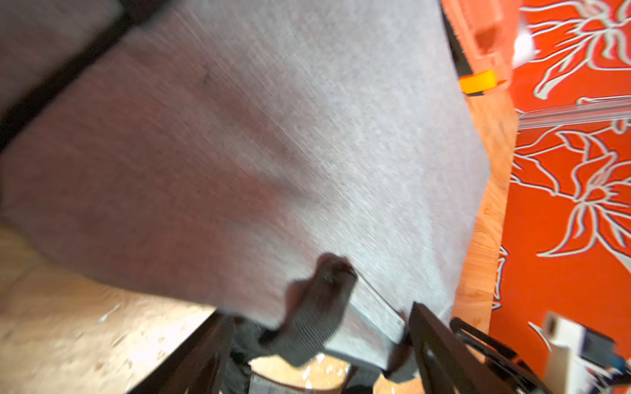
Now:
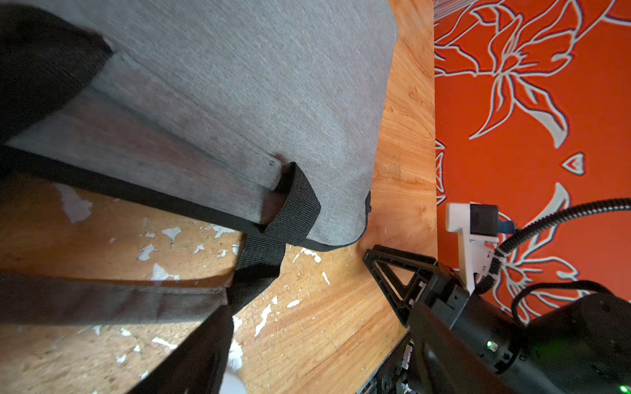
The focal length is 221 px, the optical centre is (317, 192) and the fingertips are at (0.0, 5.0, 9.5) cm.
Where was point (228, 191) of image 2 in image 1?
[378, 349]
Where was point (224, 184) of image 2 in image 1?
[376, 344]
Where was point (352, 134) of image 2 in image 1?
[446, 281]
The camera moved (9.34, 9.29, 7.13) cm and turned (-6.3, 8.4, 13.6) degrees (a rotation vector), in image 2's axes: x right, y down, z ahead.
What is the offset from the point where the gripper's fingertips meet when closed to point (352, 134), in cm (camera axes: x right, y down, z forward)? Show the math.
Match in image 1: (446, 281)
Lens distortion: small, but non-square pixels can throw off triangulation
Depth ≈ 22.2 cm
Right of the camera ≈ 3.5 cm
Down from the camera ≈ -5.4 cm
Offset = (right, down, depth) - fingertips = (3.5, -5.4, 22.2) - (0.0, 5.0, 9.5) = (3.5, -10.4, 12.7) cm
Between the fingers? no
